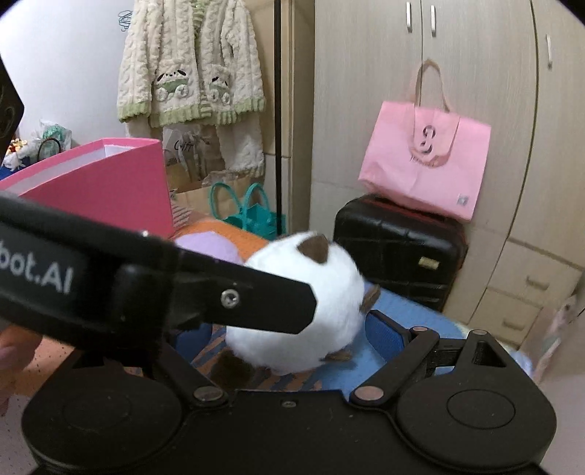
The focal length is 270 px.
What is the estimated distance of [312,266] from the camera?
0.12m

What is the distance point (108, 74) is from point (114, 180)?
54.33 inches

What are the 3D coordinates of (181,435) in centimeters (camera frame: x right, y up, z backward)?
(-2.1, -3.6, -4.3)

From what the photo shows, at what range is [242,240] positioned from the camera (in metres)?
0.29

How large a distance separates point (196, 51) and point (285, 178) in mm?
653

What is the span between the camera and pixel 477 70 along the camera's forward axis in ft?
1.53

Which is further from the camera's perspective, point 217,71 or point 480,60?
point 217,71

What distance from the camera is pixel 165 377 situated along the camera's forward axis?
0.211 ft

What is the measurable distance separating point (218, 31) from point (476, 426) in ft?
3.76

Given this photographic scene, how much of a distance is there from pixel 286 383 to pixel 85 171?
0.23 m

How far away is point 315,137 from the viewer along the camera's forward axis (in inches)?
33.90

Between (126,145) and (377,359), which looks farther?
(126,145)

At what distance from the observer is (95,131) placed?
105.7 cm

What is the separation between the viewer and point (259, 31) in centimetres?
83.6

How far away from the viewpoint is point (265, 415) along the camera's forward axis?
0.05 meters

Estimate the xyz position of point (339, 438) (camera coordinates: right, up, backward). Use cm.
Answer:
(1.0, -3.6, -4.4)

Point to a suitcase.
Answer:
[398,251]

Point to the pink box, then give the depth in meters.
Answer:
(98, 182), 0.194 meters

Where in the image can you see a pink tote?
[427,164]

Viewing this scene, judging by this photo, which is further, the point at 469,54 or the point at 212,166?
the point at 212,166
